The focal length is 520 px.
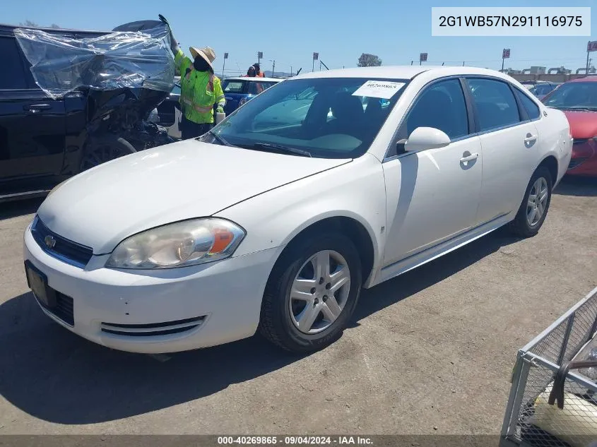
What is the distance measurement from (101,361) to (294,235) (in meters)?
1.30

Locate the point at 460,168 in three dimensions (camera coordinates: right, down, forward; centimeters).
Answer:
(117, -40, 374)

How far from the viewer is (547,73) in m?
47.1

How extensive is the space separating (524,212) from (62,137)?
4762 millimetres

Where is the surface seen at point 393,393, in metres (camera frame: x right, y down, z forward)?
(0.49, 0.89, 2.70)

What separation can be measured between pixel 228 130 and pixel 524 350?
2714 millimetres

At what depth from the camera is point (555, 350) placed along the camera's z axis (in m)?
2.05

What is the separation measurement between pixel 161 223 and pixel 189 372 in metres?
0.87

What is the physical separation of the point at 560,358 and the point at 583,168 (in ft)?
19.6

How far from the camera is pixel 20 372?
2781 mm

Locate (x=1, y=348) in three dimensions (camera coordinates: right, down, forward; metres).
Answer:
(-1.72, 0.72, 3.00)

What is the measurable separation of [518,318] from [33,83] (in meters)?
5.08

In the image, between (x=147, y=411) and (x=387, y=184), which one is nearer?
(x=147, y=411)

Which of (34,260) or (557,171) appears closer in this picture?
(34,260)

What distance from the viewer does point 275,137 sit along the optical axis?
3578mm

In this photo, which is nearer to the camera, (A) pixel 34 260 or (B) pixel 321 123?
(A) pixel 34 260

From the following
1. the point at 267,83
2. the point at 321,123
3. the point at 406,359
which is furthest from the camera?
the point at 267,83

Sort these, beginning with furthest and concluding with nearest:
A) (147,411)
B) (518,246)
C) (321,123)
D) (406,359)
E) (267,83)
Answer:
1. (267,83)
2. (518,246)
3. (321,123)
4. (406,359)
5. (147,411)

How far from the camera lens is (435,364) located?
2.96m

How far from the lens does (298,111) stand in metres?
3.88

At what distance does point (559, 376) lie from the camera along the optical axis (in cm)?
176

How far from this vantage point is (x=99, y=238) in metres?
2.54

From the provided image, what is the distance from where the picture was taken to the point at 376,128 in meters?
3.33
